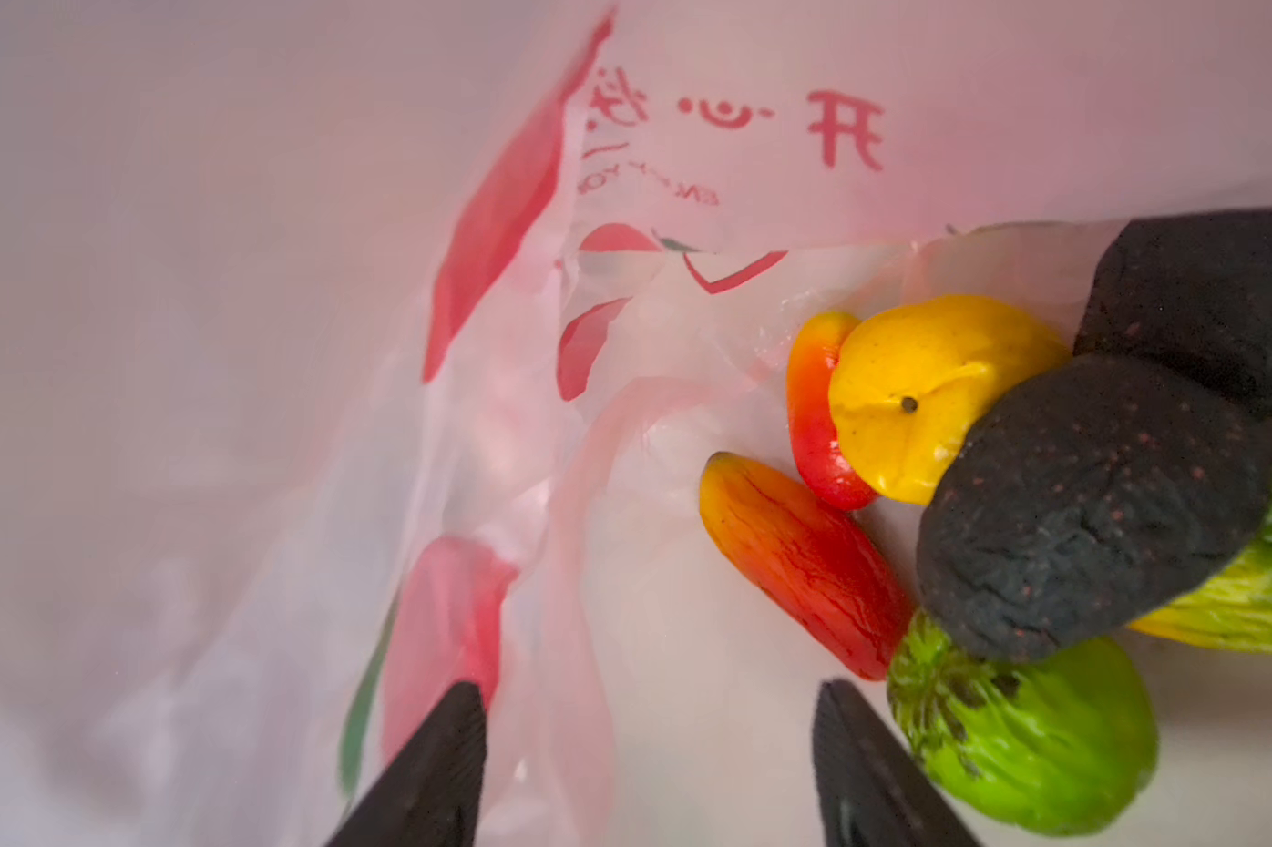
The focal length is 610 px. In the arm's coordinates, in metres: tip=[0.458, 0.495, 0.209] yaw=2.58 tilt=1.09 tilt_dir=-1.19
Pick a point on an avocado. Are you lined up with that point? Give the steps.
Avocado: pixel (1105, 489)
Going straight down, the gripper lands at: (1011, 599)
Error right in the image ≈ 0.021 m
Error up in the image ≈ 0.027 m
Image right, in the arm's axes = (cos(yaw), sin(yaw)) = (cos(2.58), sin(2.58)) = (-0.846, 0.533)
Image up, in the arm's axes = (-sin(yaw), cos(yaw)) = (-0.533, -0.846)
Move = error right * image right + error up * image up = 0.021 * (-0.846, 0.533) + 0.027 * (-0.533, -0.846) = (-0.032, -0.012) m
New position = tip + move = (0.458, 0.495) + (-0.032, -0.012) = (0.426, 0.483) m
Length of the move = sqrt((-0.032)^2 + (-0.012)^2) = 0.034 m
Lined up (within 0.02 m)? 0.034 >= 0.02, so no
